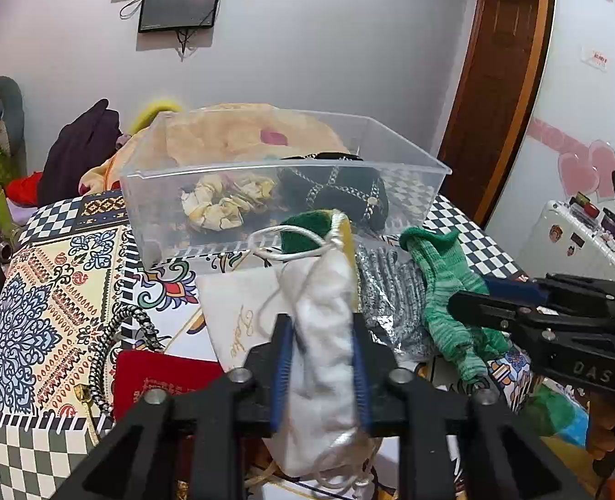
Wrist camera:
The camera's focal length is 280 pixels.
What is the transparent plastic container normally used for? Storing items
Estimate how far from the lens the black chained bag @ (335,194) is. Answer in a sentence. The depth of the black chained bag @ (335,194) is 20.1 centimetres.
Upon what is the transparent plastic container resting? A patterned cloth
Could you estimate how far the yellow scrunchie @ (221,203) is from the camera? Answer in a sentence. The range from the camera to the yellow scrunchie @ (221,203) is 17.6 centimetres.
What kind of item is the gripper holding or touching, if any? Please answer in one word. Pouch
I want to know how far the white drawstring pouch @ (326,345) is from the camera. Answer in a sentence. Relative to the camera, the white drawstring pouch @ (326,345) sits at a depth of 10.5 centimetres.
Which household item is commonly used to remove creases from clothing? A clothes iron
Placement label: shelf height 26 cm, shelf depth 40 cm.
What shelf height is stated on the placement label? The stated shelf height is 26 cm.
